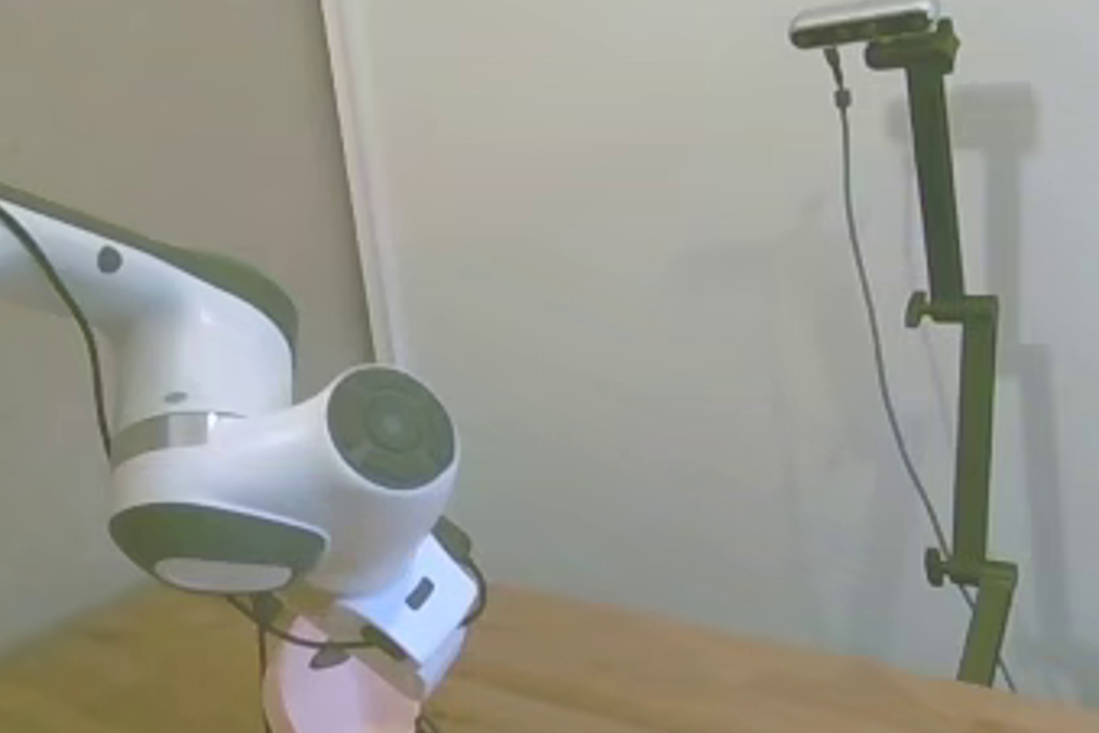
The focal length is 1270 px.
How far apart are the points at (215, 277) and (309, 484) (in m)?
0.13
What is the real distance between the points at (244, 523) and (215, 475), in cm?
2.8
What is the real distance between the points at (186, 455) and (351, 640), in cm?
23.1
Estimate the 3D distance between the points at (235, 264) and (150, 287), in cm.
5.3
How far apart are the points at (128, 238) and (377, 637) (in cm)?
27.0
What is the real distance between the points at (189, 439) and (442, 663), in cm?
23.5
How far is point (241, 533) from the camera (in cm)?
62.8
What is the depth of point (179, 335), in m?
0.66
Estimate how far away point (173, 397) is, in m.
0.65
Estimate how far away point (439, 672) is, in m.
0.77
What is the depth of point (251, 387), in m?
0.66
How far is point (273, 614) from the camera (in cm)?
88.1
